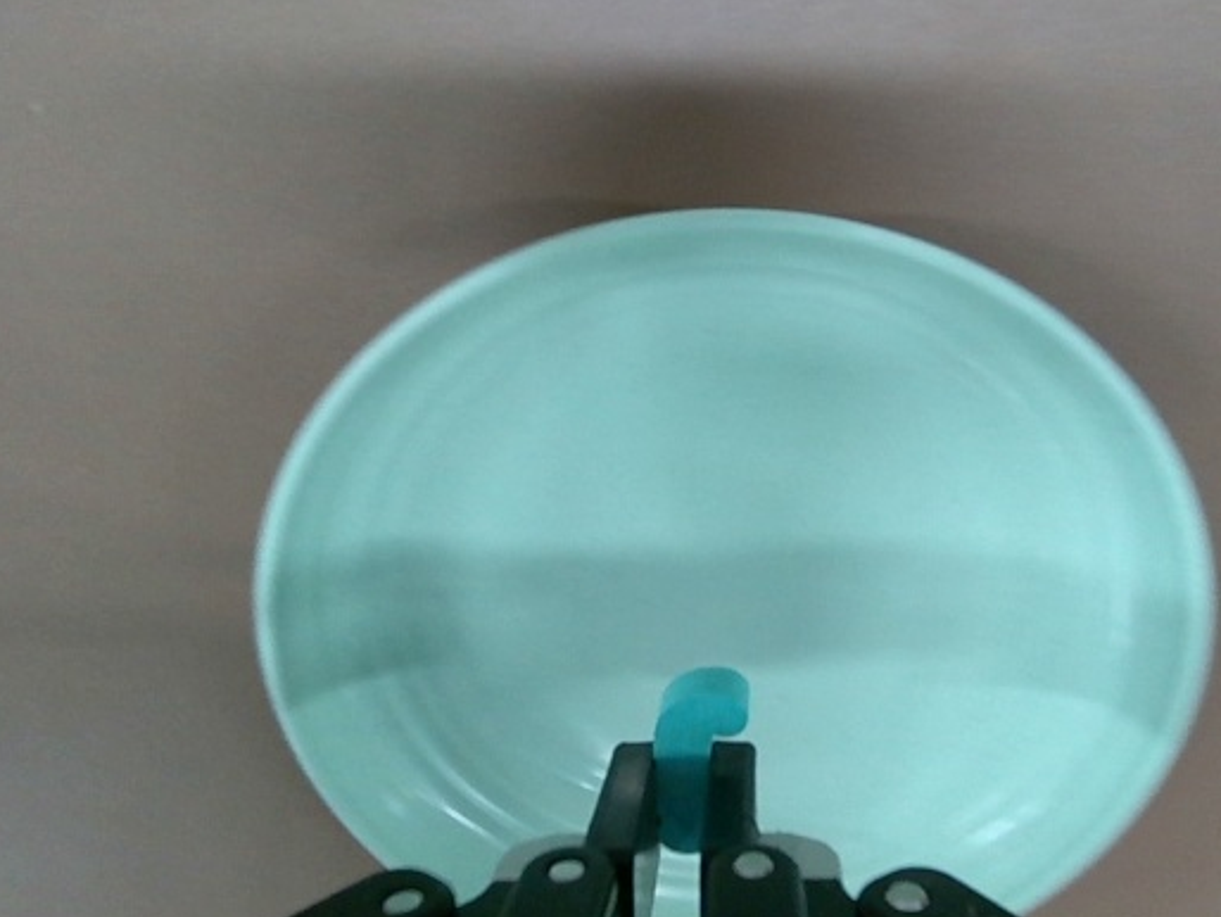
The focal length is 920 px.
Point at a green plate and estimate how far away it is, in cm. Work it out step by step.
Pixel: (796, 450)
Edge pixels: (260, 543), (1210, 567)
Size in pixels = sqrt((1210 - 260)^2 + (567 - 543)^2) = 950 px
Physical size: about 19.0 cm
Distance = focal length * physical size / size in pixels = 920 * 19.0 / 950 = 18.4 cm
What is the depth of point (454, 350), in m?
0.176
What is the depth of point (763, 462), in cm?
19.9
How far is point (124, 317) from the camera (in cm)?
18.9
